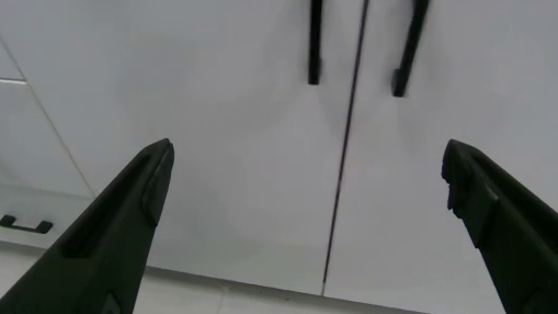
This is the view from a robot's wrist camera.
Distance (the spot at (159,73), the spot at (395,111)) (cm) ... 25.3
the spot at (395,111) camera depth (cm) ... 36.6
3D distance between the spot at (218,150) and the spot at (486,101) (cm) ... 30.3
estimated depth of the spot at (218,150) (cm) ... 45.3
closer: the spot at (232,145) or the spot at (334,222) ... spot at (232,145)
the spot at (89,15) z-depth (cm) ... 35.3
